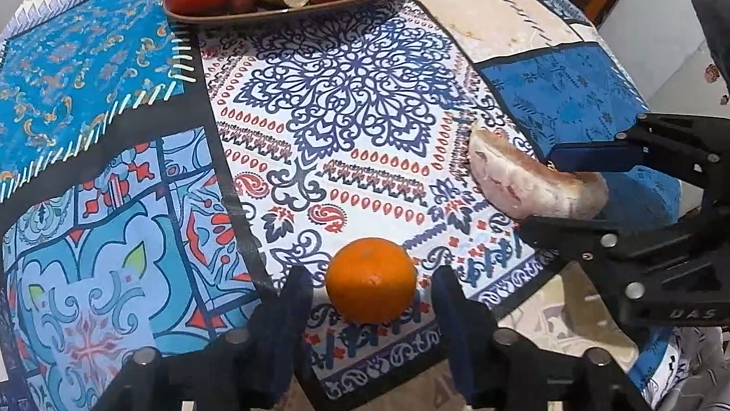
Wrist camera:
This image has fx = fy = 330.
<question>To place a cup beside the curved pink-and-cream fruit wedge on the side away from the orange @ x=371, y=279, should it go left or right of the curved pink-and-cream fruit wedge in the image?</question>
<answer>Right</answer>
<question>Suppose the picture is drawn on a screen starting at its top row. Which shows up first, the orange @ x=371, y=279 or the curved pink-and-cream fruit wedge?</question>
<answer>The curved pink-and-cream fruit wedge</answer>
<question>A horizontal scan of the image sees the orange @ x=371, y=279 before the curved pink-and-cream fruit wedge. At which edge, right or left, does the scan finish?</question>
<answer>Right</answer>
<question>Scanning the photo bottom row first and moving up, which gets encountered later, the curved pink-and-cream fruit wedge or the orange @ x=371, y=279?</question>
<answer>The curved pink-and-cream fruit wedge</answer>
